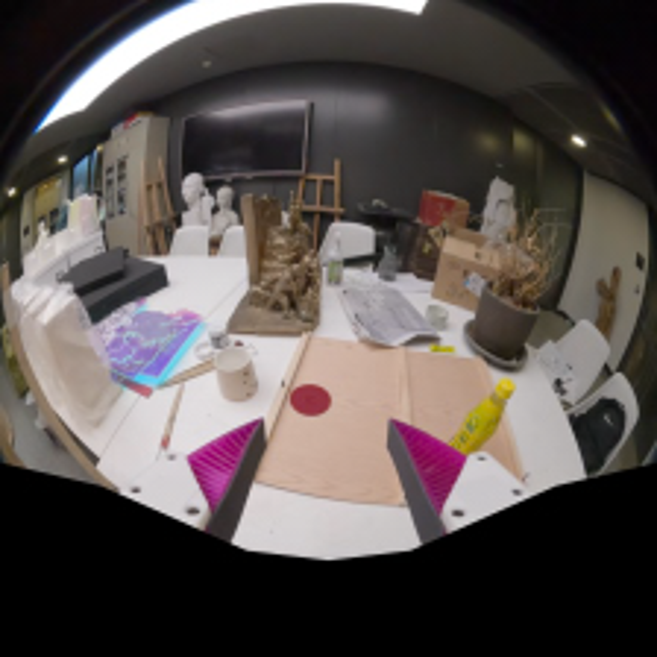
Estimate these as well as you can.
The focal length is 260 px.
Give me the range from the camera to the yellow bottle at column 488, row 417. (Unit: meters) about 0.32 m
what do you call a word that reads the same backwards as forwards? It's called a palindrome.
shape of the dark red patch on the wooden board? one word Circle
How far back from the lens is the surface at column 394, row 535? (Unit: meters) about 0.30 m
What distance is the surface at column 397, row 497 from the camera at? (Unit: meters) about 0.36 m
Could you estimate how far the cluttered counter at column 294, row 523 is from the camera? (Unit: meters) about 0.32 m
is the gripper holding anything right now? No, its jaws are open and empty.
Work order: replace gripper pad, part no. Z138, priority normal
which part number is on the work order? Part no. Z138
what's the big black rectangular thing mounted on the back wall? It's a flat-screen TV or display.
